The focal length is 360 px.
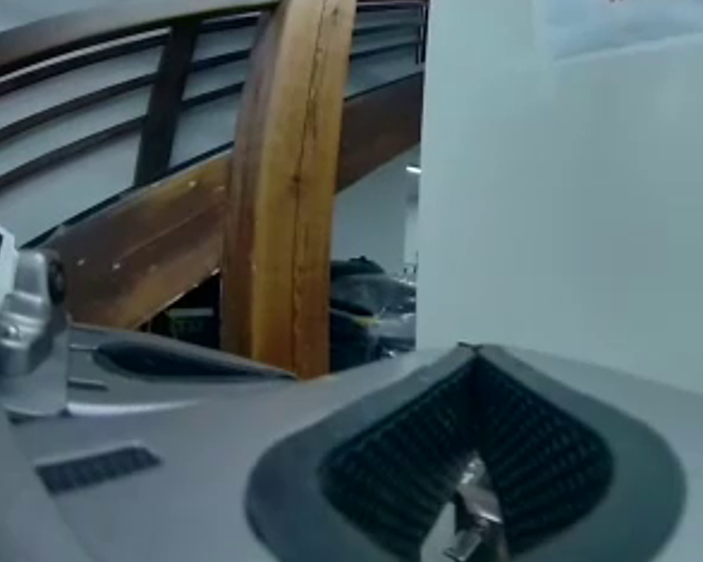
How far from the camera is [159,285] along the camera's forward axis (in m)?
0.661

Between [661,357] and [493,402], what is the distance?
22.5 centimetres

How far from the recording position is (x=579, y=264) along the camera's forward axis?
26.4 cm

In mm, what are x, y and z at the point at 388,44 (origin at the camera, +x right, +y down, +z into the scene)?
(187, -1801, 2423)

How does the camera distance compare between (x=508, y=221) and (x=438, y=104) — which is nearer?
(x=508, y=221)

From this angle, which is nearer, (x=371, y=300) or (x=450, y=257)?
(x=450, y=257)

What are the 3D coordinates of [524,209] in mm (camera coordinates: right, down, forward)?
(154, -60, 297)

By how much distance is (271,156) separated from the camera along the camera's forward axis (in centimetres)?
59.6

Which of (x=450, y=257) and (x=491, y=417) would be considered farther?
(x=450, y=257)

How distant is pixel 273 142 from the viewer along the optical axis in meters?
0.594

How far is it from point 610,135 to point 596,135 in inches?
0.50

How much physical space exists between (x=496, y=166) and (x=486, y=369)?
0.266 m

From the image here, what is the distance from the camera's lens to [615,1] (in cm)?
19.3

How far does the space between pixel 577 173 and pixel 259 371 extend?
27.2 centimetres

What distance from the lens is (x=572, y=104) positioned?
0.246 metres

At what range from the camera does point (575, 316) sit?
27.3cm

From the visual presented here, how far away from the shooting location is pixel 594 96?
0.753 ft
